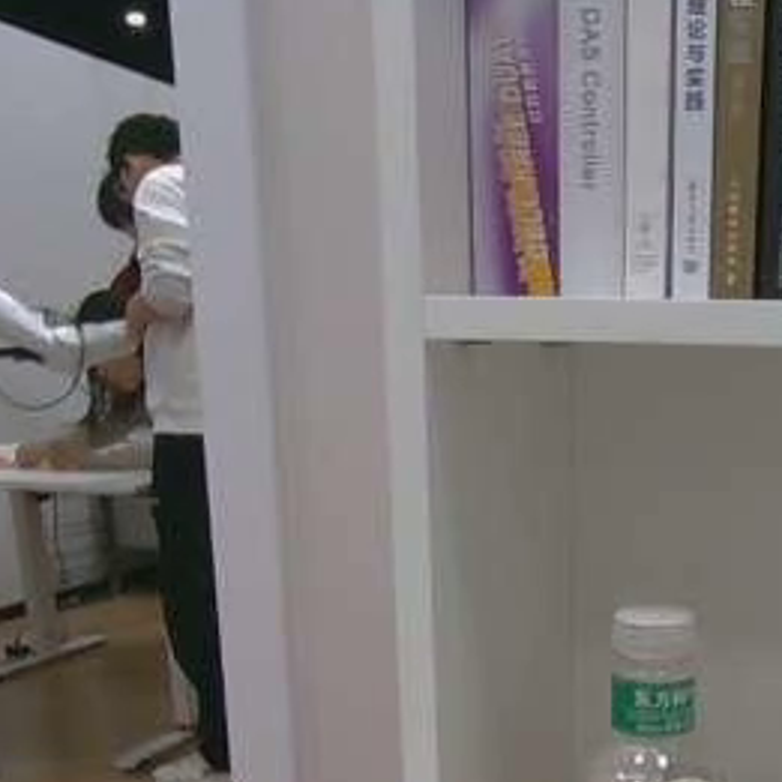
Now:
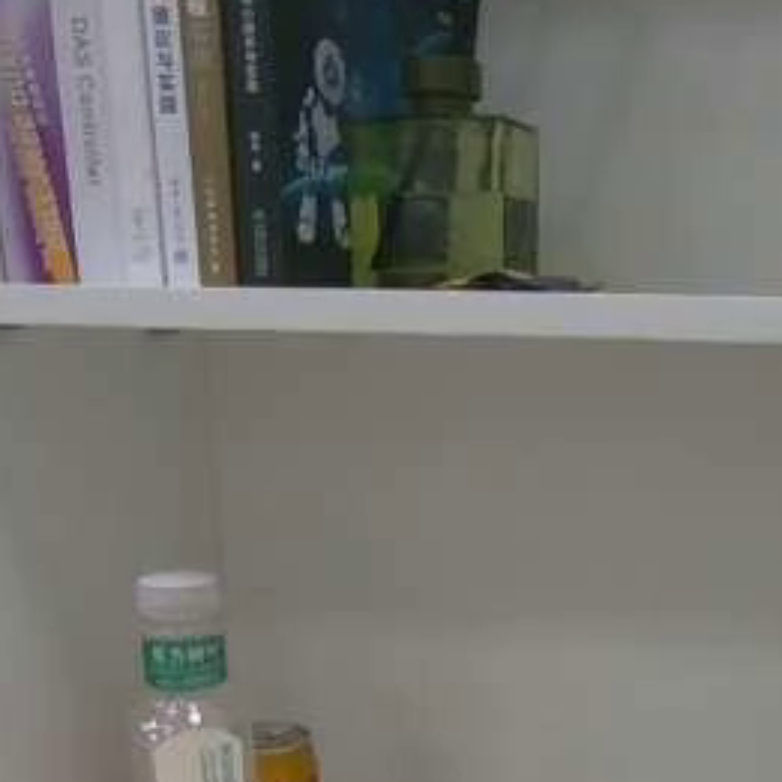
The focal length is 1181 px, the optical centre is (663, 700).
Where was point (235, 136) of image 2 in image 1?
[767, 135]
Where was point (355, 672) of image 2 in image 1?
[713, 704]
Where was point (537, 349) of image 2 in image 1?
out of view
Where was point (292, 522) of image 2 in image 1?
[656, 546]
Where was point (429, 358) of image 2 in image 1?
out of view
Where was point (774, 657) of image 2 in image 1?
out of view
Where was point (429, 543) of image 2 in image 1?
out of view
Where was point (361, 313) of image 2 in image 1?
out of view
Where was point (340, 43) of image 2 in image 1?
out of view
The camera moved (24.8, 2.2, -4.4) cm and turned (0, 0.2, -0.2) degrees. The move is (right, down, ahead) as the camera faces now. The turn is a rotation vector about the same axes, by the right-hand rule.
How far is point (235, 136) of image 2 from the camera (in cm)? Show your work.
Same point in image 1: (767, 135)
Lens distortion: small
Without the rotation = (767, 135) rotated by (0, -0.2, 0.2) degrees = (765, 136)
Shift in x = 765 - 235 = 530 px
Pixels from centre = 765 - 663 = 102 px
Depth = (focal length × move right - pixels from centre × move ahead) / shift = (1181 × 24.8 - 102 × (-4.4)) / 530 = (29288.8 - (-448.8)) / 530 = 29737.6 / 530 = 56.1 cm
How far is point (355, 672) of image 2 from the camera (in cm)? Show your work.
Same point in image 1: (713, 704)
Lens distortion: small
Without the rotation = (713, 704) rotated by (0, -0.2, 0.2) degrees = (709, 704)
Shift in x = 709 - 355 = 354 px
Pixels from centre = 709 - 663 = 46 px
Depth = (focal length × move right - pixels from centre × move ahead) / shift = (1181 × 24.8 - 46 × (-4.4)) / 354 = (29288.8 - (-202.4)) / 354 = 29491.2 / 354 = 83.3 cm
